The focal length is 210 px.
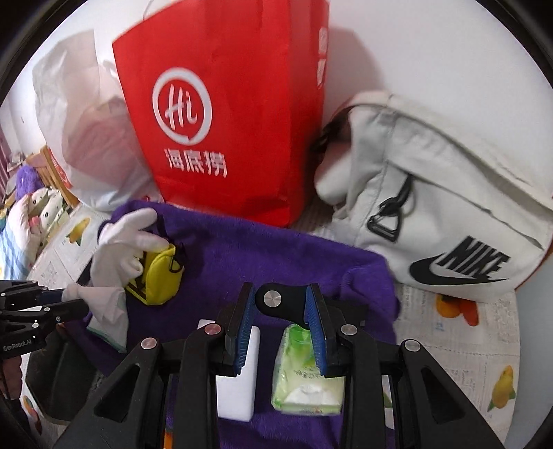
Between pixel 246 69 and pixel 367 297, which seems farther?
pixel 367 297

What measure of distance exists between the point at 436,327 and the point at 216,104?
320 millimetres

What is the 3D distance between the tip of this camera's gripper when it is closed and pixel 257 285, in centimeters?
8.9

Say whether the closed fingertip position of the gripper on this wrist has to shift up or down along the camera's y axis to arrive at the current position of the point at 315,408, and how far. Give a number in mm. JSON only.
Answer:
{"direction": "down", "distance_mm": 91}

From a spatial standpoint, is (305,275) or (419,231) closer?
(419,231)

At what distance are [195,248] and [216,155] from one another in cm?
11.1

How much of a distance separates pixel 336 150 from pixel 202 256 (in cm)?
19.1

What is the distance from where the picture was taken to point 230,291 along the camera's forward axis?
20.9 centimetres

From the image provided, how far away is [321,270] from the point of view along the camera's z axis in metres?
0.208

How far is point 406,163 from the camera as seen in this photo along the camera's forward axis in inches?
5.76

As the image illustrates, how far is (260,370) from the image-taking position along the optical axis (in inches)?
6.15

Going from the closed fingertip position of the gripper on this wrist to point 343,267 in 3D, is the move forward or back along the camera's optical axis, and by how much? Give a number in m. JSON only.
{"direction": "forward", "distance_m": 0.069}

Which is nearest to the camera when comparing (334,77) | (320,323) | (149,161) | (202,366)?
(202,366)

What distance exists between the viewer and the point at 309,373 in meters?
0.137

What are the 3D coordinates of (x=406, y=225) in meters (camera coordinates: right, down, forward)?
(0.112, -0.008, 0.166)

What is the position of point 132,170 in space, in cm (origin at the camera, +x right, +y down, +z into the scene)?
(-23.4, -10.3, 26.6)

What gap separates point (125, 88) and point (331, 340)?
31.5 centimetres

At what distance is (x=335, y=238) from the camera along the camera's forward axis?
23.6 centimetres

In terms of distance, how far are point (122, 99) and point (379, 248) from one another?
1.501 feet

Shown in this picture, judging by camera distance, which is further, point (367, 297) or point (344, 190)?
point (344, 190)

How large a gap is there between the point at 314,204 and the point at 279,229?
0.314 feet

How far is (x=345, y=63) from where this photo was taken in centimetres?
18.7

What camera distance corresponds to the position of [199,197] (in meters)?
0.256

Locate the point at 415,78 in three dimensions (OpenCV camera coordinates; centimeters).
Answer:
(16.4, -19.1, 16.6)

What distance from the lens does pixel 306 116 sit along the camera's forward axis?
177 millimetres

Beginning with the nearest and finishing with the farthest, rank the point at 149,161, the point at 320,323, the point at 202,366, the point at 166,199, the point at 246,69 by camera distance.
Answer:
the point at 202,366 → the point at 320,323 → the point at 246,69 → the point at 149,161 → the point at 166,199

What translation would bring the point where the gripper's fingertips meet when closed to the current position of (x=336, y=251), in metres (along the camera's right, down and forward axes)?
(0.053, -0.021, 0.073)
